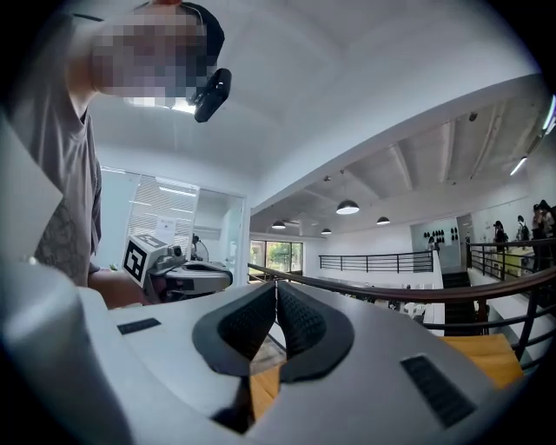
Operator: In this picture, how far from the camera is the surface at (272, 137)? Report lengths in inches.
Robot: 92.4 in
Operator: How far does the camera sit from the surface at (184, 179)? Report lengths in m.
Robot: 1.976 m
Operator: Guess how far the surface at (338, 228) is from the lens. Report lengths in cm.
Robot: 594.7 cm
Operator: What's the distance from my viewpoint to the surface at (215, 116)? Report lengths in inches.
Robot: 71.2 in
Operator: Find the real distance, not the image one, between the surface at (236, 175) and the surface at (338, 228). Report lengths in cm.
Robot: 522.1 cm
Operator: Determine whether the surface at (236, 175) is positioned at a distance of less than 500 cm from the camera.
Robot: yes
